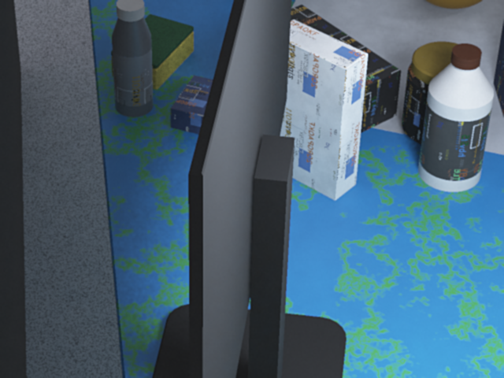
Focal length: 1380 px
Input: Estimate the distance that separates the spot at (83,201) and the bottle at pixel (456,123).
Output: 1.12 meters
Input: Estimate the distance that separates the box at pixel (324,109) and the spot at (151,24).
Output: 0.33 meters
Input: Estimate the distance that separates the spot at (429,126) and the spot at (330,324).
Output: 0.26 meters
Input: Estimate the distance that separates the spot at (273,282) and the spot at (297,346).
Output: 0.19 meters
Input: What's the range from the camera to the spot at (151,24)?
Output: 1.64 meters
